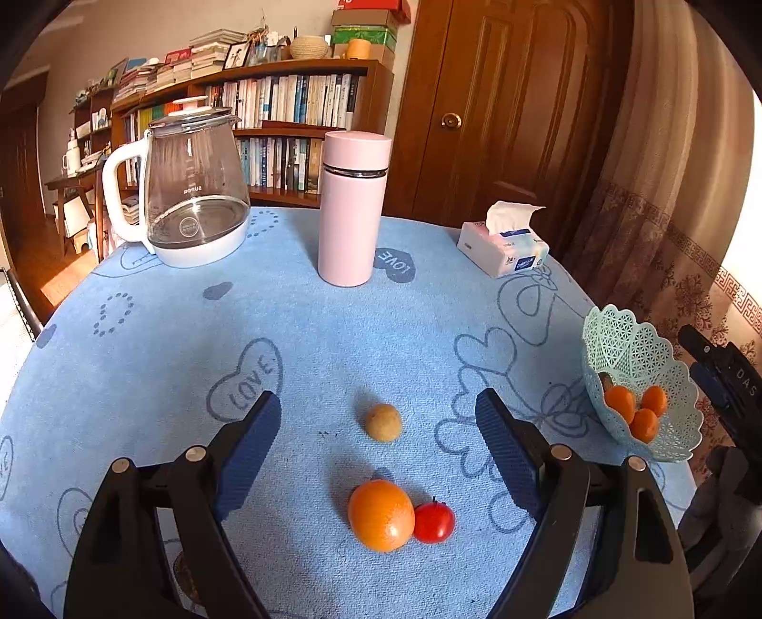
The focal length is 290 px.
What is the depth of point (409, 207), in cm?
115.4
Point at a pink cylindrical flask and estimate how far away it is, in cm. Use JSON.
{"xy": [351, 209], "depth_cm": 26.8}
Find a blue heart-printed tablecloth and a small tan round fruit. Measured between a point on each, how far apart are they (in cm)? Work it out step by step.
Blue heart-printed tablecloth: at (142, 381), depth ≈ 18.2 cm
Small tan round fruit: at (383, 422), depth ≈ 18.7 cm
Offset in the image plane ≈ 20.1 cm
Depth offset = 18.7 - 18.2 = 0.5 cm
Straight-line distance = √(offset in the image plane² + depth offset²) = √(20.1² + 0.5²) = 20.1 cm
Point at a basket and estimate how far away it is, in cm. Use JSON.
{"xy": [619, 343], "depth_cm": 28.9}
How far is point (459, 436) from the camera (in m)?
0.20
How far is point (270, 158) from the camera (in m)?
0.99
